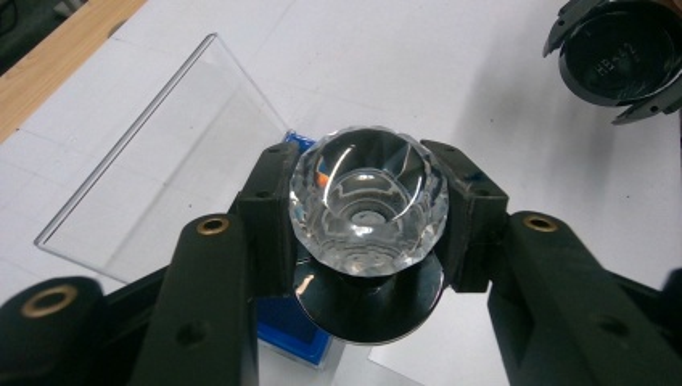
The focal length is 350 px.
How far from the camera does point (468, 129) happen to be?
0.267 metres

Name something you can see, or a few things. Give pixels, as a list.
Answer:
- clear faceted stamp (367,200)

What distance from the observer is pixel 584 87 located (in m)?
0.180

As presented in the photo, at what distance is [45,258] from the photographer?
0.240m

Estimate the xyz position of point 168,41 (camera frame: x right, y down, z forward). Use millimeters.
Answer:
(-168, -148, 336)

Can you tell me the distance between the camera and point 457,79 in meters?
0.291

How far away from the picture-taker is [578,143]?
255mm

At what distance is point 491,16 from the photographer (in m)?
0.323

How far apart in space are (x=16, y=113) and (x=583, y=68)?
0.452m

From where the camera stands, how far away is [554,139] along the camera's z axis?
0.847 feet

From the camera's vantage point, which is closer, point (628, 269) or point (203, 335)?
point (203, 335)

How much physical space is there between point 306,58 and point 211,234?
0.271 m

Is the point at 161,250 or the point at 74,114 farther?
the point at 74,114

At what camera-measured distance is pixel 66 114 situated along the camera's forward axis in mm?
300

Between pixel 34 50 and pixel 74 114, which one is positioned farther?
pixel 34 50

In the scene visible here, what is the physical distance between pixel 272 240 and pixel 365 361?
14.5 centimetres

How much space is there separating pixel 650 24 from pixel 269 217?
216mm

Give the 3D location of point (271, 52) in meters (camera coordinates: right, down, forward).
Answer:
(-0.065, -0.130, 0.320)
